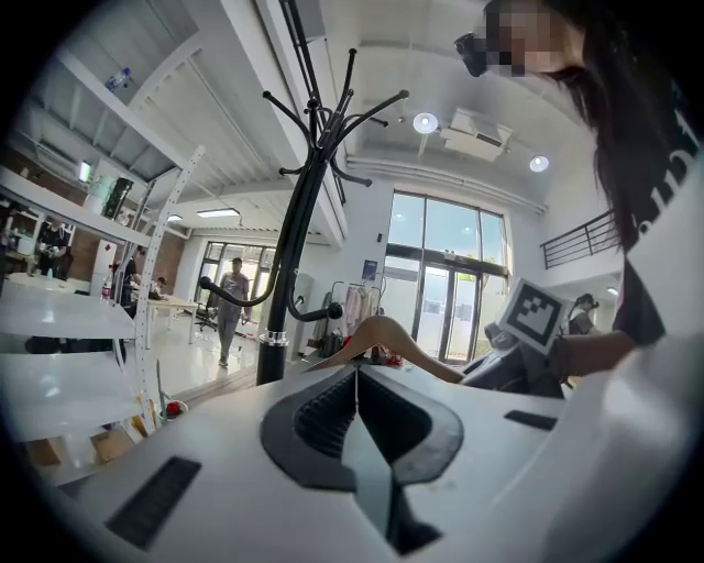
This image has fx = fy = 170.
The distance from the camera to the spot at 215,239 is 4.2 m.
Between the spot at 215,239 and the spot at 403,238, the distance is 5.6 m.
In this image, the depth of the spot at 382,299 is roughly 3.7 m.
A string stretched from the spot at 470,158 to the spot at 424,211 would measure 2.2 m.
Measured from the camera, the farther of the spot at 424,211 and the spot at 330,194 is the spot at 424,211.
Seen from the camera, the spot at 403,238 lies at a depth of 3.9 m.
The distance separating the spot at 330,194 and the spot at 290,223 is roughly 2.5 m.
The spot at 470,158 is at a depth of 3.5 m.
